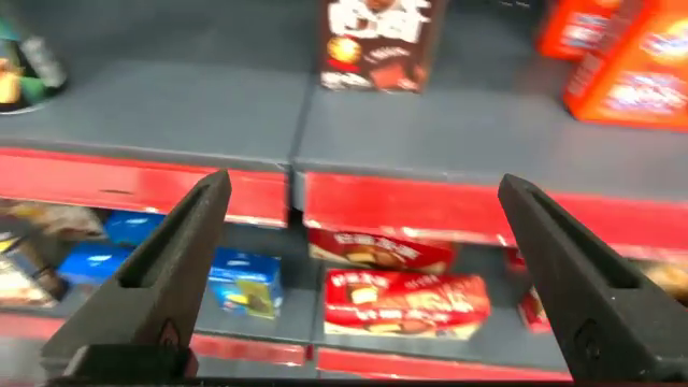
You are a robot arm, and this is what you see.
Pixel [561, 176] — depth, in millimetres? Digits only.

228

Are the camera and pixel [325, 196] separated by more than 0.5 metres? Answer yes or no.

no

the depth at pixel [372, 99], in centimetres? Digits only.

27.5

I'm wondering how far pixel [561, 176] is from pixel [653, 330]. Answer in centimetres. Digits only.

18.7

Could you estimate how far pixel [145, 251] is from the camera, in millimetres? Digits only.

83

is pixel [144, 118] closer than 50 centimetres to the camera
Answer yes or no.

yes

